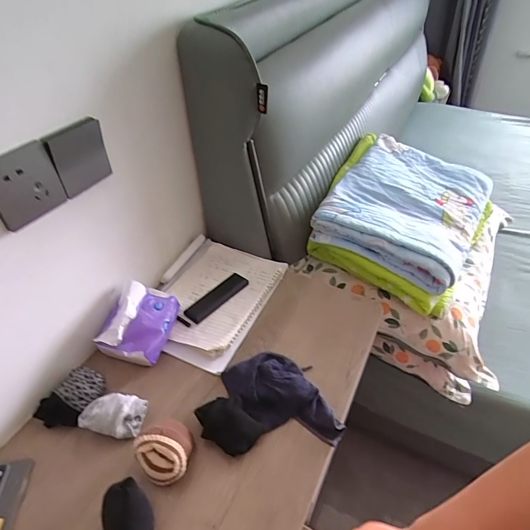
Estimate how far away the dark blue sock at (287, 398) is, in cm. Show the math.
Edges: (250, 358), (334, 446)
Physical size: about 19.1 cm
Size in the image = sqrt((334 - 250)^2 + (446 - 358)^2) = 122 px
Focal length: about 370 px
Distance from the camera = focal length * physical size / size in the image = 370 * 19.1 / 122 = 57.9 cm
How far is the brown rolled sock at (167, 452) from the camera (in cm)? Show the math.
Edges: (150, 426), (181, 478)
Physical size: about 8.4 cm
Size in the image = sqrt((181 - 150)^2 + (478 - 426)^2) = 61 px
Distance from the camera = focal length * physical size / size in the image = 370 * 8.4 / 61 = 51.0 cm
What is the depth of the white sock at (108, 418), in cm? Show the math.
Edges: (78, 416), (145, 415)
Physical size: about 10.1 cm
Size in the image = sqrt((145 - 78)^2 + (416 - 415)^2) = 67 px
Distance from the camera = focal length * physical size / size in the image = 370 * 10.1 / 67 = 55.8 cm
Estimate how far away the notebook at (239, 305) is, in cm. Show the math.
Edges: (248, 253), (178, 342)
Physical size: about 22.9 cm
Size in the image = sqrt((248 - 178)^2 + (342 - 253)^2) = 113 px
Distance from the camera = focal length * physical size / size in the image = 370 * 22.9 / 113 = 75.0 cm
